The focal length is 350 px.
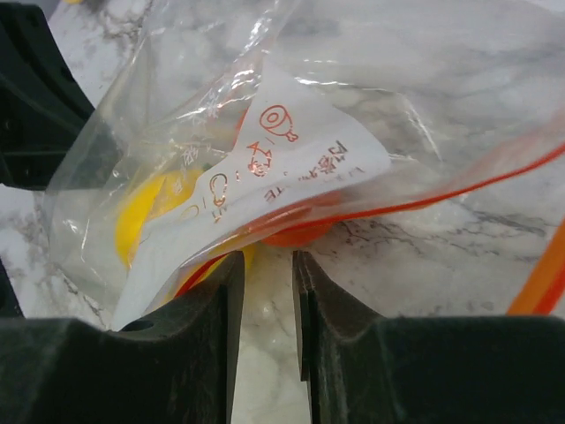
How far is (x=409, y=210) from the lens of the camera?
0.632ft

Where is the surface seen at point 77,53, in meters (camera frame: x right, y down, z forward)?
(-0.283, -0.219, 0.470)

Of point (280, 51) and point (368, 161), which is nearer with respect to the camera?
point (368, 161)

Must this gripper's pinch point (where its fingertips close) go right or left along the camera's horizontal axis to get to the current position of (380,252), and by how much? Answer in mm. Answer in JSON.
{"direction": "right", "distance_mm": 61}

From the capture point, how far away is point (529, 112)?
0.577 ft

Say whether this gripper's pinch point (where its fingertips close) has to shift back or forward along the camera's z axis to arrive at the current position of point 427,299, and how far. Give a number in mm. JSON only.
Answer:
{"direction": "forward", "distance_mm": 27}

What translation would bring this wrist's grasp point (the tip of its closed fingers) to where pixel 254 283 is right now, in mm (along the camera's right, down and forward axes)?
(-13, 28, 81)

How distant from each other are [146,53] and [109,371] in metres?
0.409

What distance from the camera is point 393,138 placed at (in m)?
0.209

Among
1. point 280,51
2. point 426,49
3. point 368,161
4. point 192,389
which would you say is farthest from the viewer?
point 280,51

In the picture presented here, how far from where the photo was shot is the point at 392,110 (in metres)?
0.214

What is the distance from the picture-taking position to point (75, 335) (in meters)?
0.034

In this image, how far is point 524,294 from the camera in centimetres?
15.6

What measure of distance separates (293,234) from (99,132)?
13.4cm

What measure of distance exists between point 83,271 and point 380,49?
0.314 metres

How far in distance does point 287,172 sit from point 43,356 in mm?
104

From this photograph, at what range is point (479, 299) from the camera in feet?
0.541

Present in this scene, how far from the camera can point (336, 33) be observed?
0.253 meters

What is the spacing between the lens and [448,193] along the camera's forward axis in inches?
7.27

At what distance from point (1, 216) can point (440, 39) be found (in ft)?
1.758

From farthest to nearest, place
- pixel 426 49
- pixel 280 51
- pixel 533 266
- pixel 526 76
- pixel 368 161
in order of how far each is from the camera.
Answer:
pixel 280 51 > pixel 426 49 > pixel 526 76 > pixel 533 266 > pixel 368 161

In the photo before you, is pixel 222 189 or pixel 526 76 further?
pixel 526 76

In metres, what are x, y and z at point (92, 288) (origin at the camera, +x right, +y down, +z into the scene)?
(-0.174, 0.068, 0.312)

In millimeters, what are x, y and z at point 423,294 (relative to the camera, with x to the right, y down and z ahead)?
(71, 41, 178)

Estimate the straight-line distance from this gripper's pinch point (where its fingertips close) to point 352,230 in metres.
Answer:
0.075

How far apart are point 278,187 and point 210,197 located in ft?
0.096

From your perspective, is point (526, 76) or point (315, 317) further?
point (526, 76)
